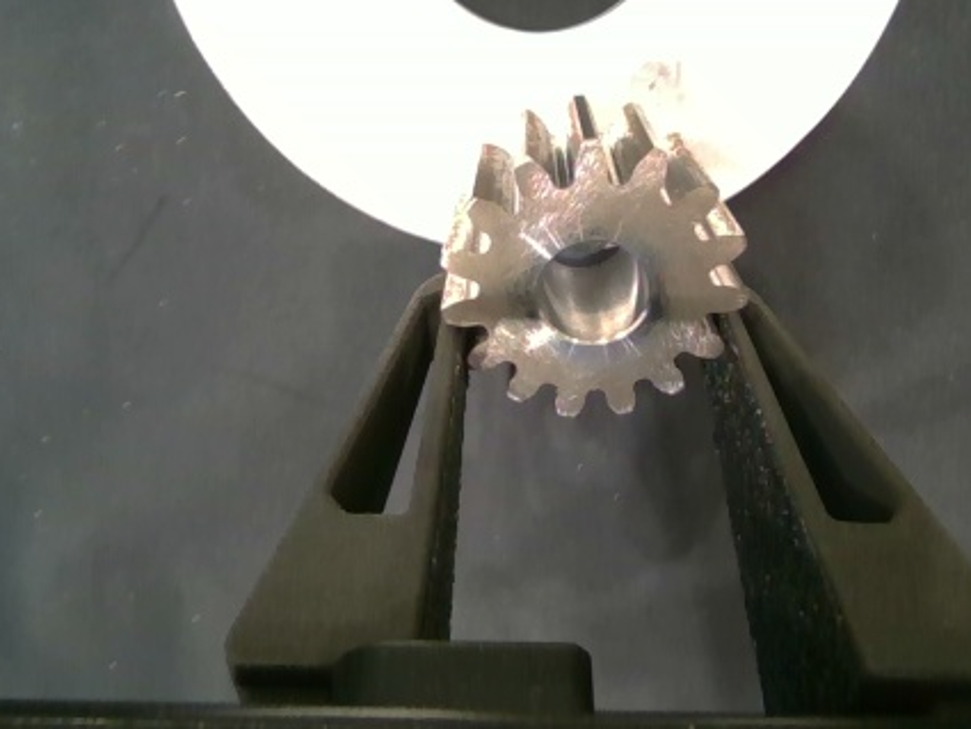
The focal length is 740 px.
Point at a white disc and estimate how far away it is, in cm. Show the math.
Position in the image: (371, 76)
Opposite edges: (215, 74), (855, 74)
Size in pixels = 855 - 215 = 640 px
True size: about 12.1 cm
Distance from the camera = focal length * true size / size in pixels = 740 * 12.1 / 640 = 14.0 cm
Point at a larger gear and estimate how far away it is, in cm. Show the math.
Position in the image: (595, 245)
Opposite edges: (493, 146), (681, 385)
Size in pixels = sqrt((681 - 493)^2 + (385 - 146)^2) = 304 px
True size: about 4.5 cm
Distance from the camera = focal length * true size / size in pixels = 740 * 4.5 / 304 = 11.0 cm
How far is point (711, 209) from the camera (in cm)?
9.9
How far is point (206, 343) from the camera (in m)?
0.17
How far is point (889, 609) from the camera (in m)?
0.07
